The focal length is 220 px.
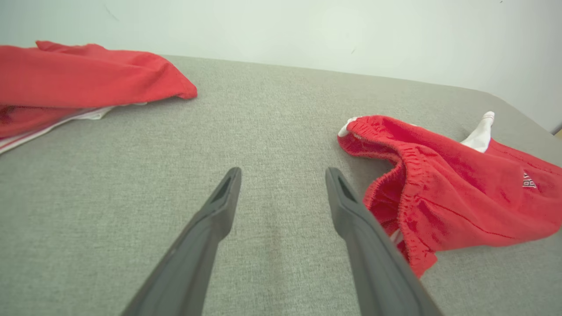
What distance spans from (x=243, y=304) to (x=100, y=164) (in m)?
0.162

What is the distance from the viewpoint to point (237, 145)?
21.5 cm

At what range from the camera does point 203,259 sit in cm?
6.7

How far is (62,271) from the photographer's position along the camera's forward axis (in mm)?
128

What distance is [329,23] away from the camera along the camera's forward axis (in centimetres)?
51.6

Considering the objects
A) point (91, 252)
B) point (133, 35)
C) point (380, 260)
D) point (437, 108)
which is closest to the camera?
point (380, 260)

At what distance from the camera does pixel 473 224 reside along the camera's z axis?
15.6 cm

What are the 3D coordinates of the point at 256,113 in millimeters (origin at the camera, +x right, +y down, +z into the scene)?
(-28, -46, 256)

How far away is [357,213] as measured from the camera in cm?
7.5

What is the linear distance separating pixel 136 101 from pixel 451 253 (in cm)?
33.1

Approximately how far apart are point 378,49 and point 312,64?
0.606ft

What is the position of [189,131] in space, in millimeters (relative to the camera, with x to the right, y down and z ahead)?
(-92, -21, 219)

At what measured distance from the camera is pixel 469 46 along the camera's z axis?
611mm

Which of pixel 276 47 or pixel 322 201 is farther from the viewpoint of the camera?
pixel 276 47

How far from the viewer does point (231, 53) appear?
1.729 feet

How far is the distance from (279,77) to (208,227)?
0.308 m

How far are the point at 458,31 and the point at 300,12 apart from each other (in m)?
0.460

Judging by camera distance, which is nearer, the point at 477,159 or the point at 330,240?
the point at 330,240

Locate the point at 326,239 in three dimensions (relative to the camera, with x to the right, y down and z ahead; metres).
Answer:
(0.037, 0.069, 0.169)

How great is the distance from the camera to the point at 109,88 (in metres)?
0.202

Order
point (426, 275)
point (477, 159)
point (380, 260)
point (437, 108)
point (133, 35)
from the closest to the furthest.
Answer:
point (380, 260) < point (426, 275) < point (477, 159) < point (437, 108) < point (133, 35)

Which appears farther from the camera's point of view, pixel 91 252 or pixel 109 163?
pixel 109 163

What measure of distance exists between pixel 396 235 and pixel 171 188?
0.588ft
